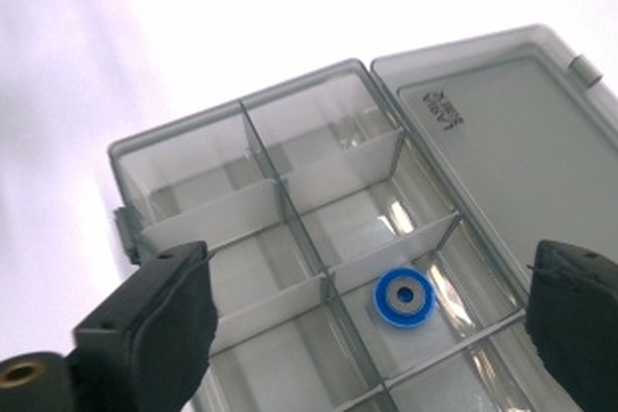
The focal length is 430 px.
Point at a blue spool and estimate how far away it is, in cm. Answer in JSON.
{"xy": [404, 293], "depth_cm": 20.9}
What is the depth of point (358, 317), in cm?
20.7
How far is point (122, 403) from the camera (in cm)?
6.1
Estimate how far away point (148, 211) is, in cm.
22.3
